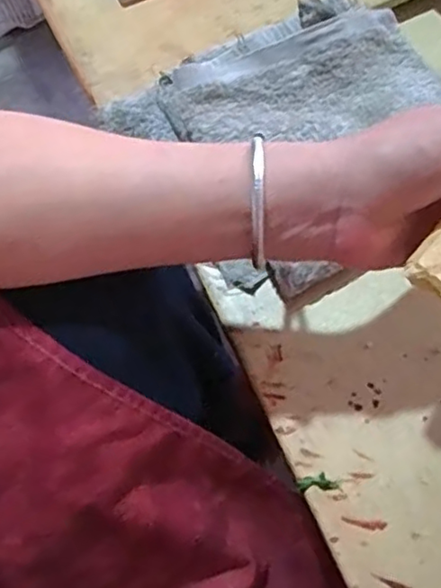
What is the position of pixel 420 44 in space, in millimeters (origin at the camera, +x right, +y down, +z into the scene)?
(165, -206, 502)

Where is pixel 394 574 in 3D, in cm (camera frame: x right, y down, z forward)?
(9.5, 15.1, 35.0)

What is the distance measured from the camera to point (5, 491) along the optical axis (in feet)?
1.142

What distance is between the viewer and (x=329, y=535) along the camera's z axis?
0.360 meters

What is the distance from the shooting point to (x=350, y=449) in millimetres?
376

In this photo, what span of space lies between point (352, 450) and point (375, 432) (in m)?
0.018

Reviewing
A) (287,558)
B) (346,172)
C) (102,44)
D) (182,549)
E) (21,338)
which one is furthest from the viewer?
(102,44)

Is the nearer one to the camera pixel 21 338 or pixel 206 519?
pixel 21 338

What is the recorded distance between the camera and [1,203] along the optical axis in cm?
28.2

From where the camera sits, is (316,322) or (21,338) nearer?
(21,338)

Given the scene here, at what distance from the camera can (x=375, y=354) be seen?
1.309ft

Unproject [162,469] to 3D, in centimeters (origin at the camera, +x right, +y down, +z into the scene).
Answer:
(-3.3, 10.0, 36.7)

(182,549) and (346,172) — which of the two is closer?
(346,172)

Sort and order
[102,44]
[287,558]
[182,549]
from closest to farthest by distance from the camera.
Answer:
[182,549]
[287,558]
[102,44]

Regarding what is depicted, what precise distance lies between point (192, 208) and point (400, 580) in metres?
0.230

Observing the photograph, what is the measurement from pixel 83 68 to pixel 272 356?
269 mm

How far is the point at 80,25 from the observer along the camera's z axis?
0.506m

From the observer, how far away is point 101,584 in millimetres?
380

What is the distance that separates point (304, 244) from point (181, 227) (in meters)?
0.061

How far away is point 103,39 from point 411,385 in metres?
0.355

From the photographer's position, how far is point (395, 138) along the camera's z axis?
28.4 cm

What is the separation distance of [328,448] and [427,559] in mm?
78

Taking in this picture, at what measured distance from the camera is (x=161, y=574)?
39.2 centimetres
